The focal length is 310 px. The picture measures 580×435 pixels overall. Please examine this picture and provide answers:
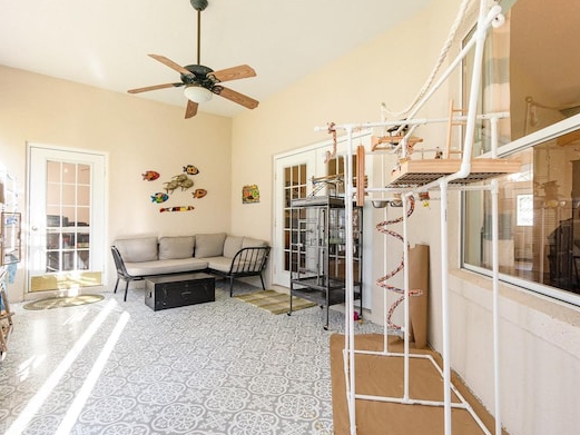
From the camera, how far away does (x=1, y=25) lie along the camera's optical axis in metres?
3.19

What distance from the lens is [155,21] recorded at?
317 cm

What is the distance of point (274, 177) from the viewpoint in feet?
16.6

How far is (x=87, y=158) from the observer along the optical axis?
4.67m

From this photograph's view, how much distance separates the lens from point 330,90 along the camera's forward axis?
411 cm

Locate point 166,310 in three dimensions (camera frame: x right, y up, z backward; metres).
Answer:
(-1.56, -1.18, -3.79)

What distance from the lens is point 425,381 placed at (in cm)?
217

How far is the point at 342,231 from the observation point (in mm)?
3766

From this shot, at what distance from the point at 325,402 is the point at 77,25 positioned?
4.22 meters

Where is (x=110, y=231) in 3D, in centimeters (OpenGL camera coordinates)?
(-286, -23, -479)

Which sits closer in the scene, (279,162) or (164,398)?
(164,398)

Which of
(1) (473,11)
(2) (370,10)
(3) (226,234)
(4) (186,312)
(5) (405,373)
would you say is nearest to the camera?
(5) (405,373)

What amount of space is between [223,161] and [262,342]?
4.00 m

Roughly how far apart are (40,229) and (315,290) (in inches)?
157

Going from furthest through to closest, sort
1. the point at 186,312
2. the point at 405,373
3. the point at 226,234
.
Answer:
1. the point at 226,234
2. the point at 186,312
3. the point at 405,373

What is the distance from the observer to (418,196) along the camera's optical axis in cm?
179

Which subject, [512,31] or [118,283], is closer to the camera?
[512,31]

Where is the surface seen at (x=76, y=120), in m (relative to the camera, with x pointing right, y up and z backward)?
(-3.20, 1.45, -4.51)

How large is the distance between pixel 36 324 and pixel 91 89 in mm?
3435

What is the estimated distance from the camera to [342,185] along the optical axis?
13.3ft

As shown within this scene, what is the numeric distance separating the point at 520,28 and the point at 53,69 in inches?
204

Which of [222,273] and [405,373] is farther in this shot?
[222,273]

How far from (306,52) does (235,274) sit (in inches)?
125
